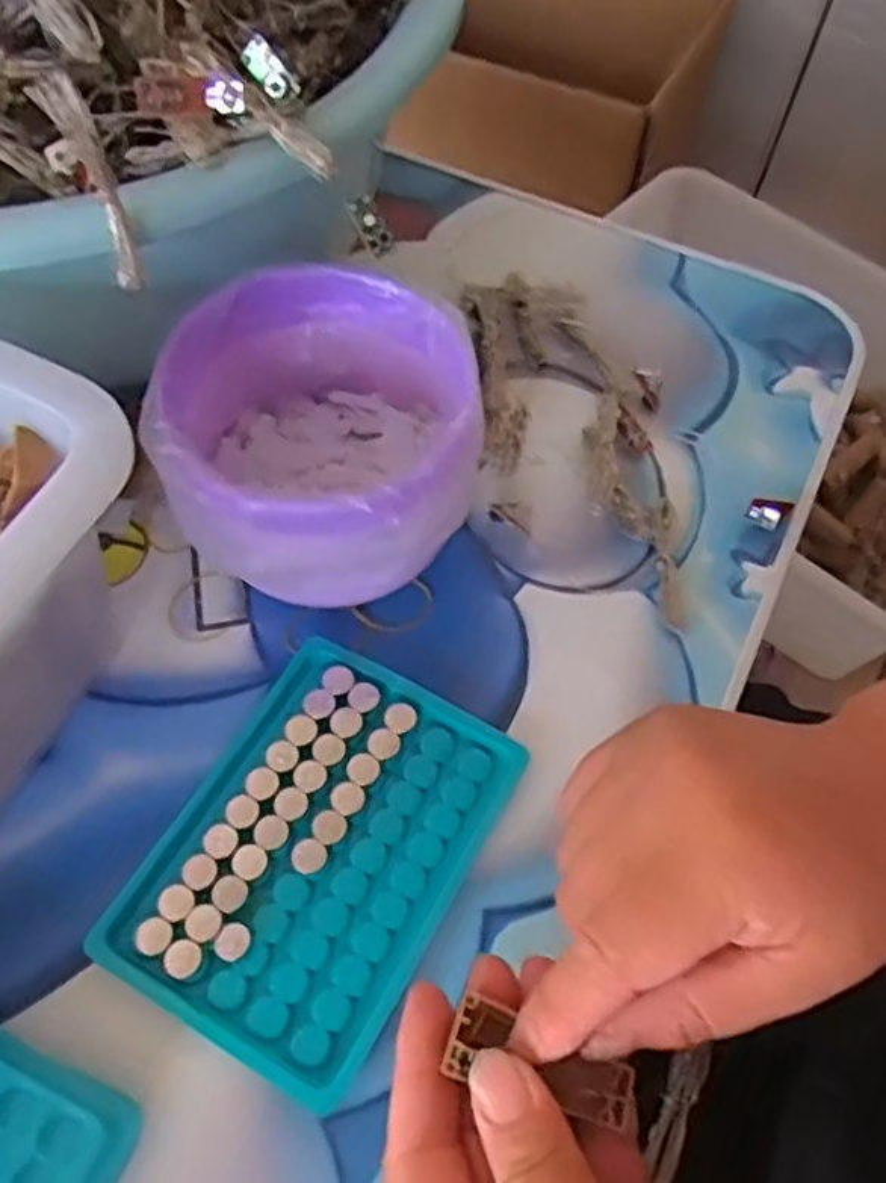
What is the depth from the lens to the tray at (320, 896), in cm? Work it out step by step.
Edge pixels: (434, 694), (201, 1035)
Real size across the view ≈ 14.1 cm
Size in pixels = √((434 - 201)² + (1035 - 694)²) = 413 px
Focal length ≈ 920 px
Depth = focal length · real size / size in pixels = 920 · 14.1 / 413 = 31.4 cm
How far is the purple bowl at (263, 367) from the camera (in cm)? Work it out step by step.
Edge pixels: (139, 436), (483, 436)
Real size across the view ≈ 12.9 cm
Size in pixels = 483 - 139 = 344 px
Depth = focal length · real size / size in pixels = 920 · 12.9 / 344 = 34.5 cm
